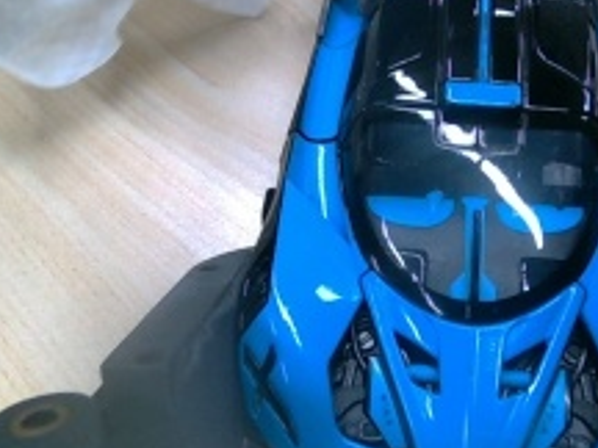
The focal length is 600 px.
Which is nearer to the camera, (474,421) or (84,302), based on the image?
(474,421)

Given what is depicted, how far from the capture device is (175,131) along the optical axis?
142mm

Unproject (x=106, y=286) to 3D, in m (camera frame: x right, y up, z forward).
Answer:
(-0.036, -0.012, 0.122)

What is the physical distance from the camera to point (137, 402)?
6.5 cm

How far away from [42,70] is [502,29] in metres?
0.09

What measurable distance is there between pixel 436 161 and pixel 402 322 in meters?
0.02

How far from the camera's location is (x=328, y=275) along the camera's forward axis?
78 mm

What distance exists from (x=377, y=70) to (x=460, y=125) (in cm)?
1.5

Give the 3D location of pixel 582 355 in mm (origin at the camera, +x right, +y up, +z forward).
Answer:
(34, -16, 67)

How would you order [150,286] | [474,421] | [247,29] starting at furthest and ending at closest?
[247,29] > [150,286] > [474,421]

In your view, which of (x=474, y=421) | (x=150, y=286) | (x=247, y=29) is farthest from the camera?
(x=247, y=29)

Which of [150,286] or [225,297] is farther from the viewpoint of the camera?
[150,286]

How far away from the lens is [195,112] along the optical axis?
144mm

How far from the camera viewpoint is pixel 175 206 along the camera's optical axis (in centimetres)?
13.0

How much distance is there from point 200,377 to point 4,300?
6.9 cm

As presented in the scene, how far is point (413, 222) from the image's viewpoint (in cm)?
7.9

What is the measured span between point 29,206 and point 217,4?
0.206 feet

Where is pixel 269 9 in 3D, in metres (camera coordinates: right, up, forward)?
(-0.007, 0.055, 0.161)

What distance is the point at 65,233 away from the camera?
0.13 m

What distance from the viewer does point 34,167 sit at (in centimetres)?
14.2

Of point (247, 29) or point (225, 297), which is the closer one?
point (225, 297)

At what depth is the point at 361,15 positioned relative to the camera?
10.0 centimetres

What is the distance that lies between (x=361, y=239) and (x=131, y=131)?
8.2 cm
